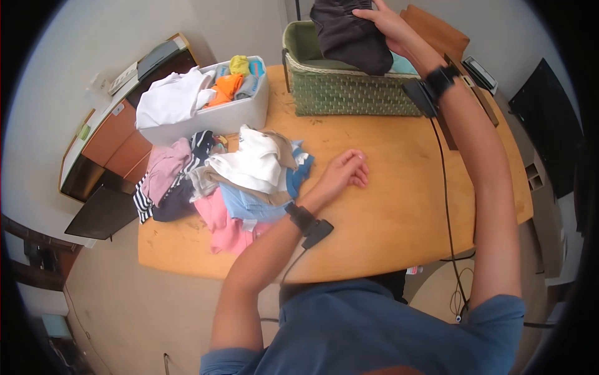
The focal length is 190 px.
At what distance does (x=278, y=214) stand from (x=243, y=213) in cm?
7.8

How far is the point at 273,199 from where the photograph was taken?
388 mm

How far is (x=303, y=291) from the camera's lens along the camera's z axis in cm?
47.2

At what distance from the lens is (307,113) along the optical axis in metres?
0.489

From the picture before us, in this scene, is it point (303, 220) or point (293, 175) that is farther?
point (293, 175)

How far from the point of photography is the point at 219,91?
401 mm

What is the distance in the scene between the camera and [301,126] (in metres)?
0.498

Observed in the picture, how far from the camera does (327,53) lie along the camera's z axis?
0.268 metres

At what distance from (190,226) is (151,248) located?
0.573ft

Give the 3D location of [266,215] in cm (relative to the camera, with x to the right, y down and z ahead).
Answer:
(-5.8, 5.4, 38.6)

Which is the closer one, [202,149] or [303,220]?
[303,220]

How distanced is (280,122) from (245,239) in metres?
0.321

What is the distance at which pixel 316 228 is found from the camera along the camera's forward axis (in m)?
0.373

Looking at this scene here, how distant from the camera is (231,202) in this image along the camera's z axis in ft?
1.182

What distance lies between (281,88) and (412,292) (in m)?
1.386

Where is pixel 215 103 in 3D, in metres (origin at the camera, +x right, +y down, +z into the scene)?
(-0.190, -0.202, 0.397)

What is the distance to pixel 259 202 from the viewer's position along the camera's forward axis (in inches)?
14.78

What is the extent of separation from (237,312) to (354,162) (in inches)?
13.69

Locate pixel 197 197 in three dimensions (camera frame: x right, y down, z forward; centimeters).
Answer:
(-21.7, 1.9, 38.6)

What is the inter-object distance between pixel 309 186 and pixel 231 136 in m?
0.260
